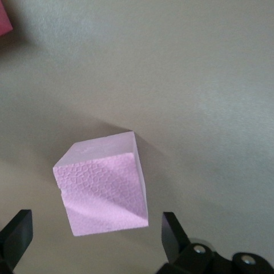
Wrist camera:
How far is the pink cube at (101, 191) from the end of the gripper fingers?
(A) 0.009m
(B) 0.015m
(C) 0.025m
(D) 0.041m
(C)
